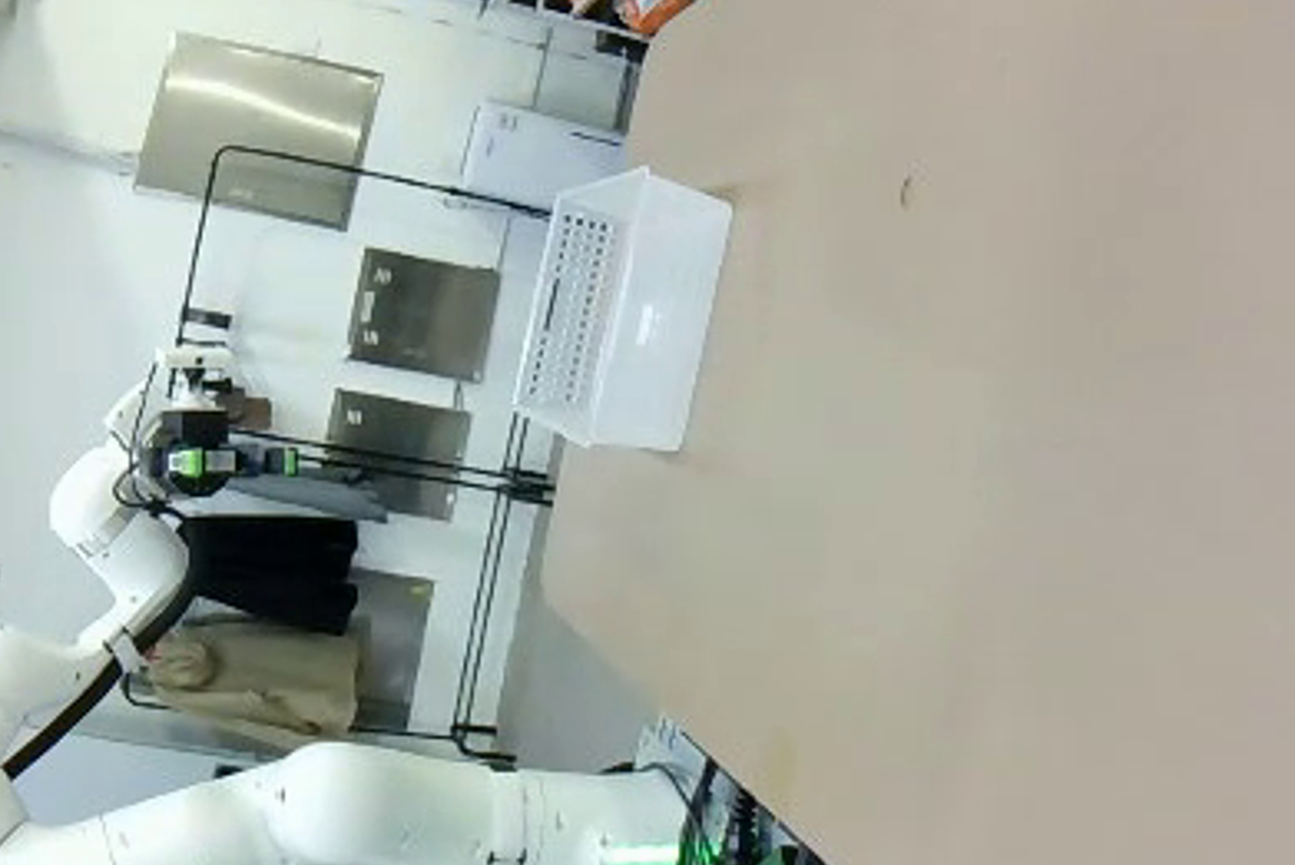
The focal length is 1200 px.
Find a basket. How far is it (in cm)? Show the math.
Location: (621, 309)
Endpoints: (591, 447), (650, 175)
Size in the image = √((650 - 591)² + (447 - 175)²) = 278 px
Real size ≈ 20.0 cm
Depth = focal length · real size / size in the image = 1200 · 20.0 / 278 = 86.3 cm
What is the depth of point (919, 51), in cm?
62.7
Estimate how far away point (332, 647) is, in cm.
410.4
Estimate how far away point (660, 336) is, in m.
0.86
